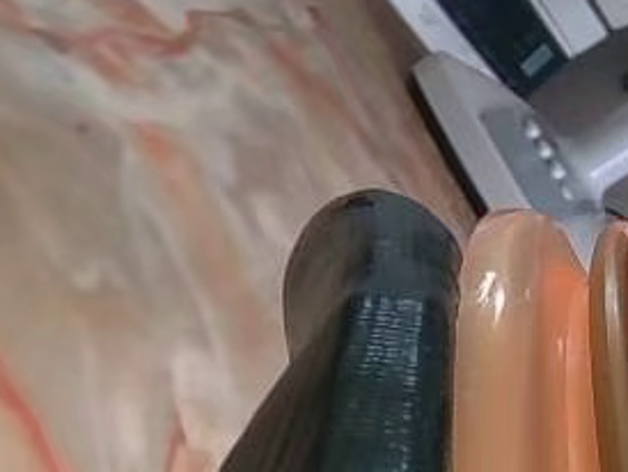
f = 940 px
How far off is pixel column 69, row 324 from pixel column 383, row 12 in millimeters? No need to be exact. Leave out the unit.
584

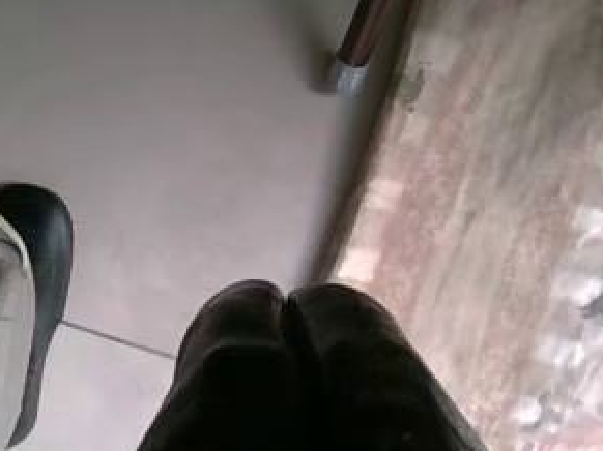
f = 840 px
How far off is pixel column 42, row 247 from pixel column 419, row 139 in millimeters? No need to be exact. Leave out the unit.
290

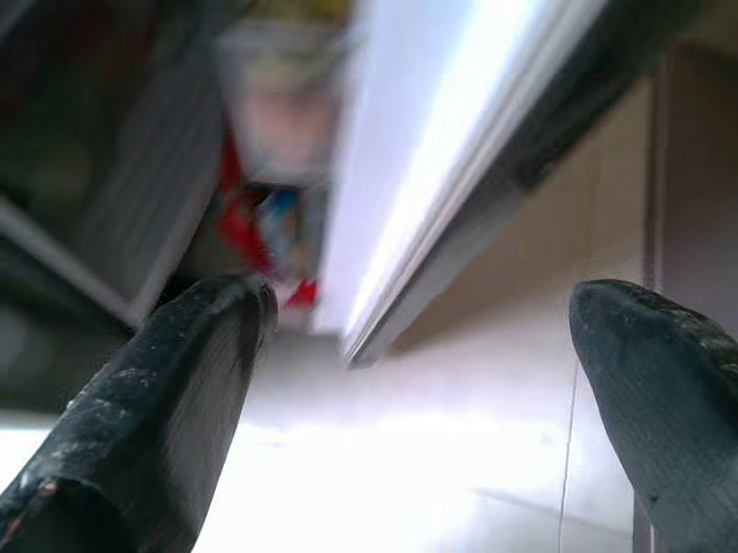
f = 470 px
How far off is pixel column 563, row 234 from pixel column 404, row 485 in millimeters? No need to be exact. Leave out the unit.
529

